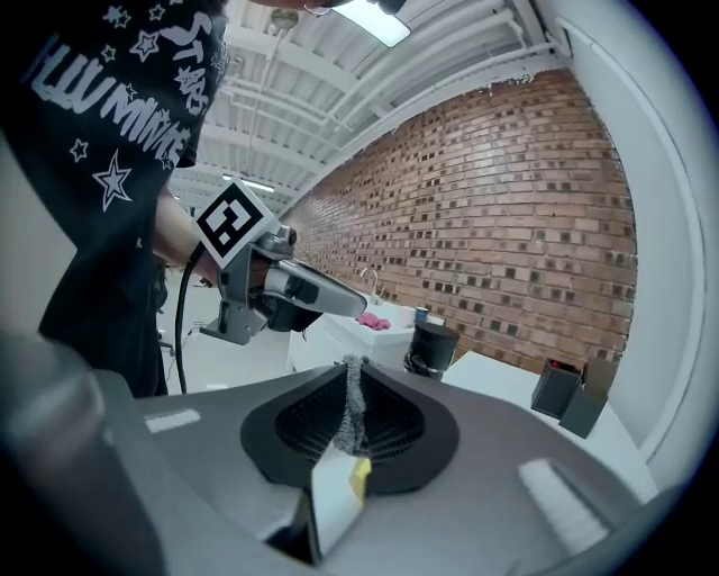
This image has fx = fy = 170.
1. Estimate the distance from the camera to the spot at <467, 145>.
The spot at <467, 145> appears at a camera distance of 735 millimetres.
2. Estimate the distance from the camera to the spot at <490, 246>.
The spot at <490, 246> appears at a camera distance of 662 millimetres.
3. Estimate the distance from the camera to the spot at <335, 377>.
The spot at <335, 377> appears at a camera distance of 90 millimetres.
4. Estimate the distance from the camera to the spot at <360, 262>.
The spot at <360, 262> appears at a camera distance of 1448 millimetres.
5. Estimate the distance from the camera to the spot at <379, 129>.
The spot at <379, 129> appears at a camera distance of 1380 millimetres.
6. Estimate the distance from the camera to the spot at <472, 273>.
The spot at <472, 273> appears at a camera distance of 726 millimetres.
